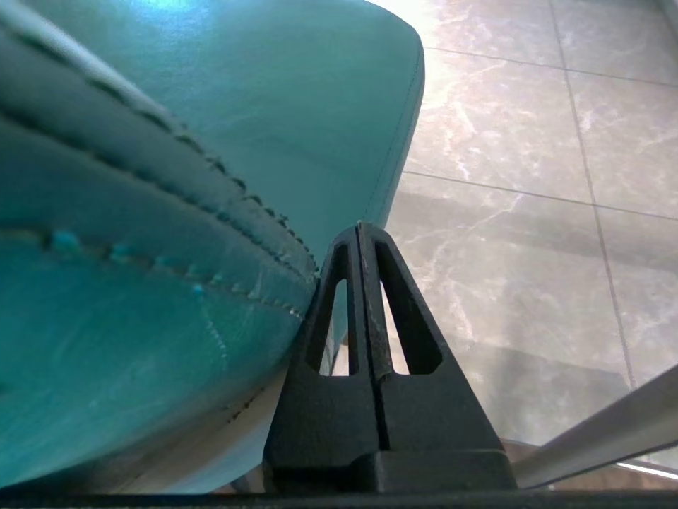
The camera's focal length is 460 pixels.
Query: depth of pixel [561, 246]
[feet]
Result: 3.3 feet
Query: Which has the larger depth value, pixel [578, 208] or pixel [536, 24]?
Result: pixel [536, 24]
Query: So how far away from us is pixel [539, 119] in this picture? [feet]
Result: 4.2 feet
